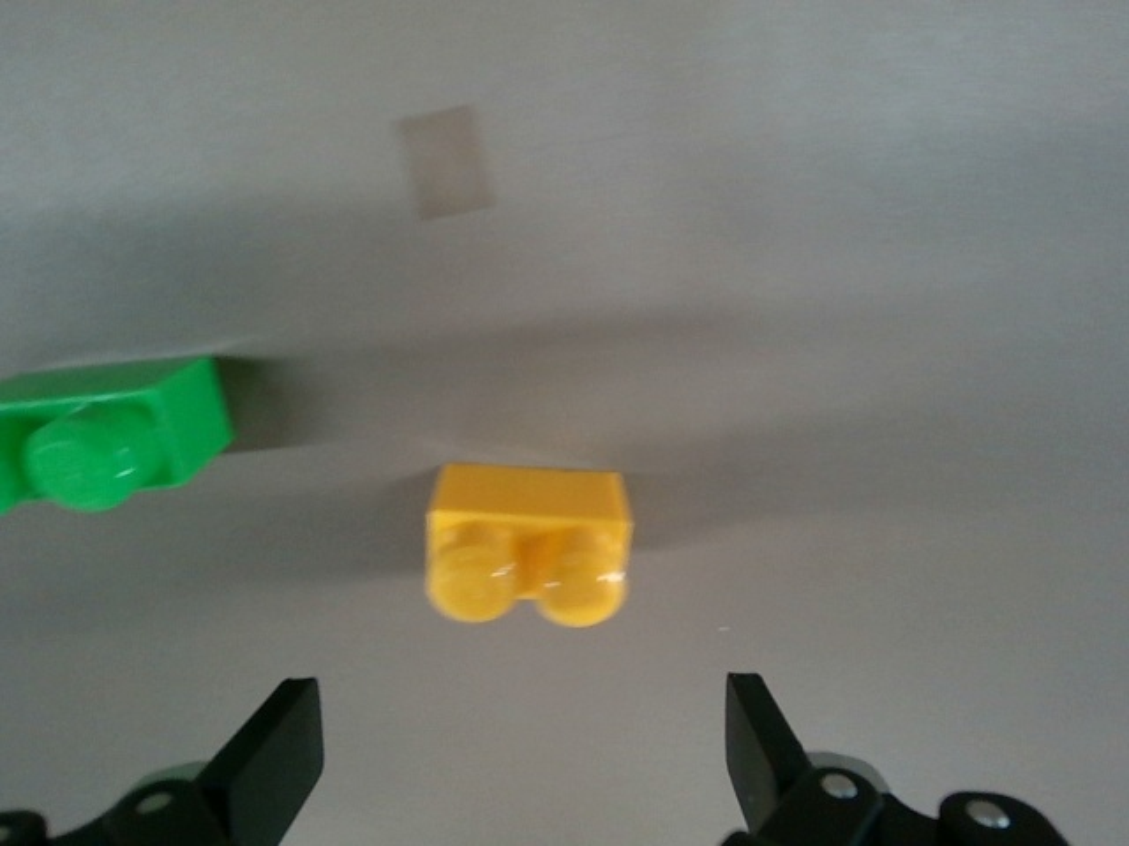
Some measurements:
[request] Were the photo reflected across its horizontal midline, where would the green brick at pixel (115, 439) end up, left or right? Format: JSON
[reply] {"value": "left"}
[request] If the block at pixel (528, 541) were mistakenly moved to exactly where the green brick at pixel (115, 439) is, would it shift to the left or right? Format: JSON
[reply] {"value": "left"}
